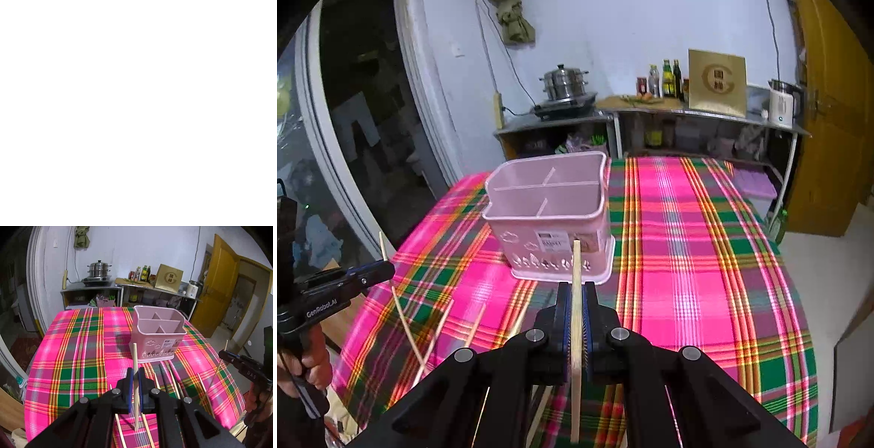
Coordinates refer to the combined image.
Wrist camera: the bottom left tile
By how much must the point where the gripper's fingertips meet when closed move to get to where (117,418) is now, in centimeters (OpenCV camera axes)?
(-3.7, 13.2, 5.7)

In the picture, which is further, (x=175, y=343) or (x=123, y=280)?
(x=123, y=280)

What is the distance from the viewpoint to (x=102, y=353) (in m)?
0.32

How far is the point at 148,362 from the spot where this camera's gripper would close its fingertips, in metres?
0.20

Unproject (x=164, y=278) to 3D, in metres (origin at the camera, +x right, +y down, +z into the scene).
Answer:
(0.333, -0.742, 1.005)

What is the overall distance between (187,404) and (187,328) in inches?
21.13

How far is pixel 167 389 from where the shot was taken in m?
0.25

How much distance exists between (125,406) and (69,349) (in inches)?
12.66

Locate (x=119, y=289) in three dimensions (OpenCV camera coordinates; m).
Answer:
(-0.174, -0.591, 1.038)

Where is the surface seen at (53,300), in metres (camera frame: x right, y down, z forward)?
(-0.870, -0.451, 0.793)

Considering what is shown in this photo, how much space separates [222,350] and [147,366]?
213mm

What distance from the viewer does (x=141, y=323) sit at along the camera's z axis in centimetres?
27.3

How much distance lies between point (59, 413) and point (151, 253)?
178.3 centimetres

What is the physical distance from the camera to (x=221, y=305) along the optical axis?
4.425 ft

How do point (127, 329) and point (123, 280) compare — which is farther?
point (123, 280)

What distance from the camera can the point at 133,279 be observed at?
1188 millimetres

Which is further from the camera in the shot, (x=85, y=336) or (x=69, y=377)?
(x=85, y=336)

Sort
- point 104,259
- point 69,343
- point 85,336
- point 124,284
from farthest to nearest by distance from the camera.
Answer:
point 104,259 → point 124,284 → point 85,336 → point 69,343

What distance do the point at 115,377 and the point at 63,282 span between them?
1.25m

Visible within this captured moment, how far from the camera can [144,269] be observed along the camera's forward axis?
1226 mm

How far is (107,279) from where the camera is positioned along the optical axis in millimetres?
985

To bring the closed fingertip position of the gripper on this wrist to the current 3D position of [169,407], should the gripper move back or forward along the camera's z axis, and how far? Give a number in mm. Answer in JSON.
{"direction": "back", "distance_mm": 71}

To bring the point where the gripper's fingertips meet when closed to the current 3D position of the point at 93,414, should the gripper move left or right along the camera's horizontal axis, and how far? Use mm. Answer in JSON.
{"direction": "left", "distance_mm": 32}

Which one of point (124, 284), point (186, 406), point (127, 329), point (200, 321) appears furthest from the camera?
point (200, 321)

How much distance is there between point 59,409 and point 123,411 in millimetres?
227

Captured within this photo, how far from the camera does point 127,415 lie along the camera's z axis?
7.69 inches

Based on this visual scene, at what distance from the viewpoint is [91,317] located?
464 mm
